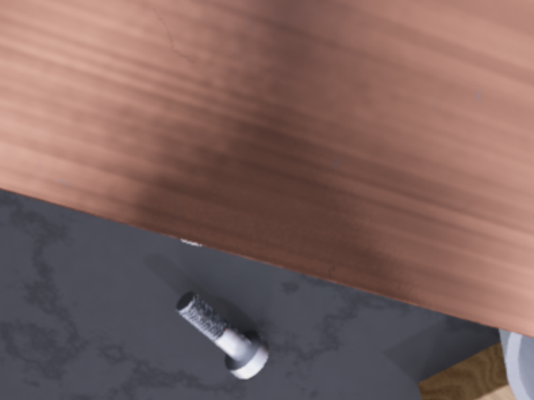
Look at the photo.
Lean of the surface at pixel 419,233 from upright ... 90 deg
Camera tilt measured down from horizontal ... 55 deg
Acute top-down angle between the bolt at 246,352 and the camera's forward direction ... 37 deg
